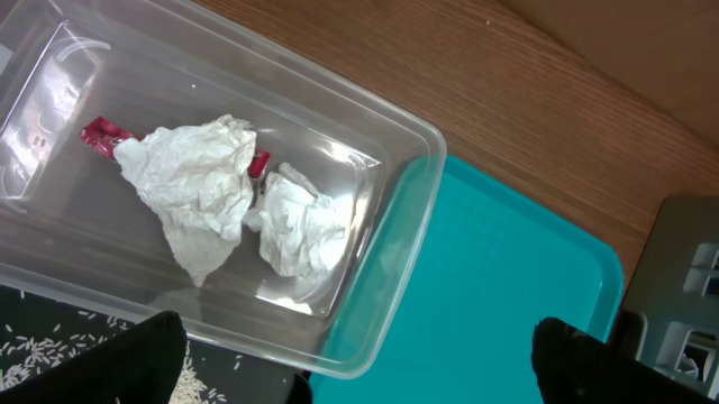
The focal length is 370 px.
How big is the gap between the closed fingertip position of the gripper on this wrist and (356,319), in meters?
0.231

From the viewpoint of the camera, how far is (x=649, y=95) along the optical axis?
448 millimetres

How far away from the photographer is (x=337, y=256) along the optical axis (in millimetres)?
316

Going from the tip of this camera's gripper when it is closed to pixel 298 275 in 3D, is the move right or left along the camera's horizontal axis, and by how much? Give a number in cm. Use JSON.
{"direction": "left", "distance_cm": 5.1}

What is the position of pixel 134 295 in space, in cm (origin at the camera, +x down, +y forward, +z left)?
(7.7, 29.7, 18.5)

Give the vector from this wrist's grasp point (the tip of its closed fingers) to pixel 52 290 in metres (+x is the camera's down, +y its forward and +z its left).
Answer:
(0.015, 0.107, 0.171)

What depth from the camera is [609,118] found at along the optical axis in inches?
17.70

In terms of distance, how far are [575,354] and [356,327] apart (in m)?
0.240

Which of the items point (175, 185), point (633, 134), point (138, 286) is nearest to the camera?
point (175, 185)

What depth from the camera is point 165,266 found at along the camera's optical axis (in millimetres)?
303

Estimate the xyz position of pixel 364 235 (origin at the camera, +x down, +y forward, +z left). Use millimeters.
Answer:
(31, 347, -4)

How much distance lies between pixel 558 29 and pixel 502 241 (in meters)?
0.246

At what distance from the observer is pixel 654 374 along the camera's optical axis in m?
0.065

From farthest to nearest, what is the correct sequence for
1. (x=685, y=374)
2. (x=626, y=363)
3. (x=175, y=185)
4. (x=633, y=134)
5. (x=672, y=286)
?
(x=633, y=134) > (x=672, y=286) > (x=685, y=374) > (x=175, y=185) > (x=626, y=363)

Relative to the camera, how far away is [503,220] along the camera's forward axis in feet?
1.307

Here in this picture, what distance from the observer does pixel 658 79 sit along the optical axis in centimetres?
41.4

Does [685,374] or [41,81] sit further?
[685,374]

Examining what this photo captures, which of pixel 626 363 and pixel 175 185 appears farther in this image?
pixel 175 185

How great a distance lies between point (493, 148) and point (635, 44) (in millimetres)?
182

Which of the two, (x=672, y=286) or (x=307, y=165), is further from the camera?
(x=672, y=286)

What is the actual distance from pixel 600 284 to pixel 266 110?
42.3 centimetres

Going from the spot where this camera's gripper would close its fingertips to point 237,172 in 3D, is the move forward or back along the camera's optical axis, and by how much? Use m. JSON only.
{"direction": "forward", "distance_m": 0.186}

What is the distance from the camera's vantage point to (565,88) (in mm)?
433

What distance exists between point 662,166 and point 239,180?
0.523 metres

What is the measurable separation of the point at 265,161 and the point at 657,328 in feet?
1.437

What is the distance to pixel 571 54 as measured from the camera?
0.433 metres

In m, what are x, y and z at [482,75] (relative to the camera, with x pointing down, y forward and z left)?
(-0.140, 0.401, -0.135)
